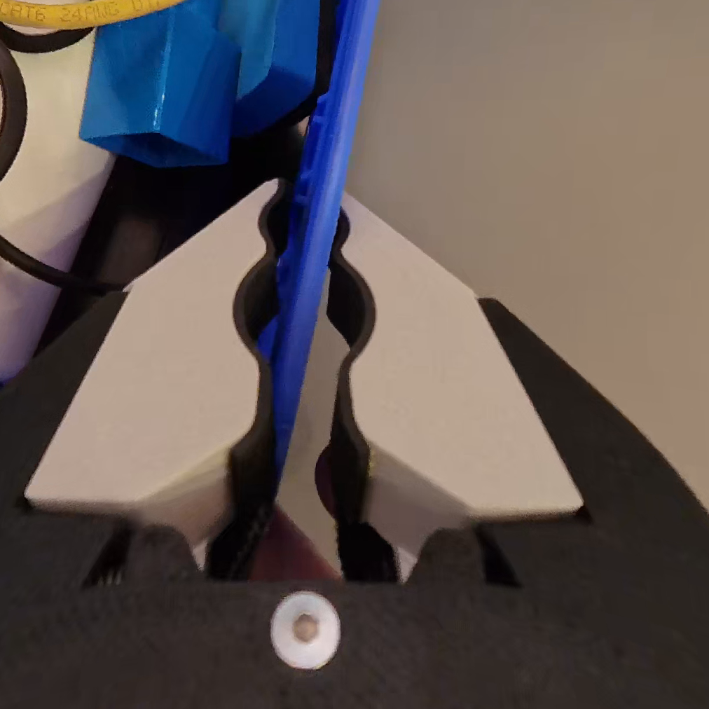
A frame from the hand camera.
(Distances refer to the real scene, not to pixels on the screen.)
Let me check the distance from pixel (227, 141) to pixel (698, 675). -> 0.143 metres.
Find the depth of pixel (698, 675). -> 0.061 metres.
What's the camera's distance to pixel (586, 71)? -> 0.239 metres.
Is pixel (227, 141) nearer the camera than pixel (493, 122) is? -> Yep.
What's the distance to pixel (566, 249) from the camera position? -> 0.223 metres.
